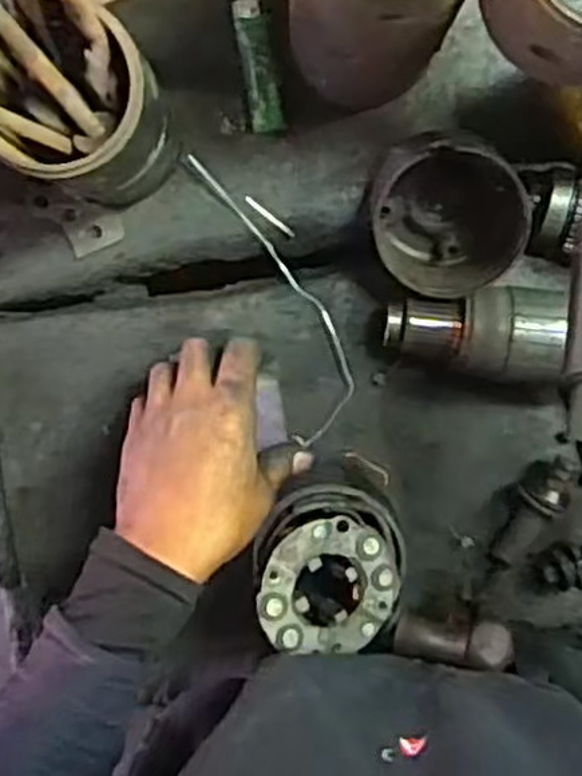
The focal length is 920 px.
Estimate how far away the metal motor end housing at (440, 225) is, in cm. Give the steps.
Edge pixels: (449, 131), (449, 299)
True size ≈ 10.3 cm
Apparent size = 299 - 131 = 168 px
Depth = focal length * true size / apparent size = 920 * 10.3 / 168 = 56.4 cm
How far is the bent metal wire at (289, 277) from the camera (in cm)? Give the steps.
Edge pixels: (187, 151), (308, 448)
True size ≈ 20.4 cm
Apparent size = sqrt((308 - 187)^2 + (448 - 151)^2) = 321 px
Depth = focal length * true size / apparent size = 920 * 20.4 / 321 = 58.5 cm
